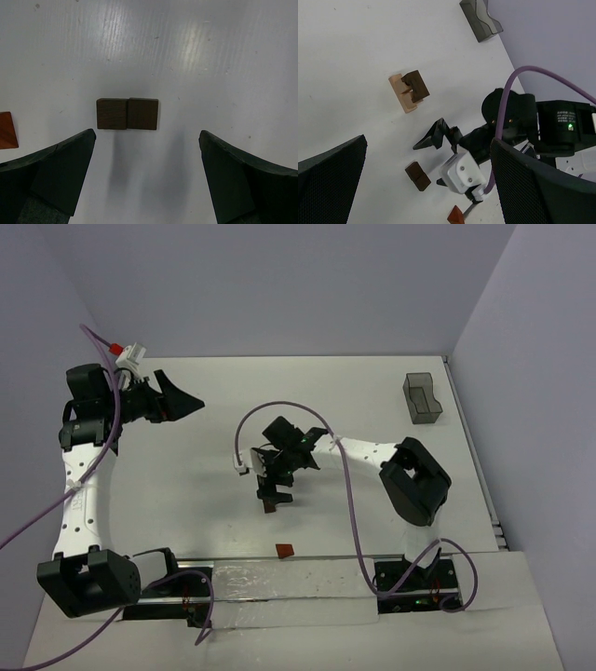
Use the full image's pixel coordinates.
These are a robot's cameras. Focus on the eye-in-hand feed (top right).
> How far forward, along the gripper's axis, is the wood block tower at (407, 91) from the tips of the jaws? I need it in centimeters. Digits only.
25.8
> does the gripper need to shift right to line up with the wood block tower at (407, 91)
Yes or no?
No.
